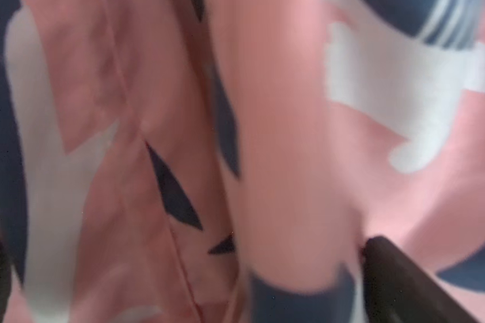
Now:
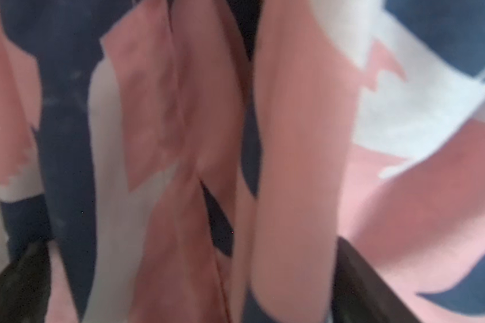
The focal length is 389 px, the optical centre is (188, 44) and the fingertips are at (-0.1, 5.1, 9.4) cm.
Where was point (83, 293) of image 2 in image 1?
[19, 258]
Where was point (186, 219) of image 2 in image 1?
[131, 183]
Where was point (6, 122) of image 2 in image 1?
out of view
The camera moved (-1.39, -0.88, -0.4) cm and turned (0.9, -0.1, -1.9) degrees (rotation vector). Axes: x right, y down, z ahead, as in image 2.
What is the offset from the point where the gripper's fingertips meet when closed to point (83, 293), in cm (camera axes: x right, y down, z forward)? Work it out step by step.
In image 1: (19, 258)
Lens distortion: small
Without the rotation = (19, 258) rotated by (-0.9, 0.1, 1.9) degrees = (11, 260)
Shift in x = 11 - 83 = -72 px
Pixels from centre = 11 - 188 = -177 px
Depth = (focal length * move right - pixels from centre * move ahead) / shift = (389 * (-1.39) - (-177) * (-0.4)) / (-72) = (-540.71 - 70.8) / (-72) = -611.51 / (-72) = 8.5 cm
Right of the camera: about -2.3 cm
Down from the camera: about 5.1 cm
Offset = (right, down, depth) - fingertips = (-2.3, 5.1, 8.5) - (-0.1, 5.1, 9.4) = (-2.2, 0.0, -0.9) cm
Would the fingertips close on that exact spot? maybe
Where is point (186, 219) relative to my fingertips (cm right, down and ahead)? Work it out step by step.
In image 1: (131, 183)
Lens distortion: small
Without the rotation = (131, 183) rotated by (-0.9, 0.1, 1.9) degrees = (127, 188)
Shift in x = 127 - 186 = -59 px
Pixels from centre = 127 - 188 = -61 px
Depth = (focal length * move right - pixels from centre * move ahead) / shift = (389 * (-1.39) - (-61) * (-0.4)) / (-59) = (-540.71 - 24.4) / (-59) = -565.11 / (-59) = 9.6 cm
Right of the camera: about -0.1 cm
Down from the camera: about 4.1 cm
Offset = (right, down, depth) - fingertips = (-0.1, 4.1, 9.6) - (-0.1, 5.1, 9.4) = (0.0, -1.0, 0.2) cm
Would the fingertips close on that exact spot? maybe
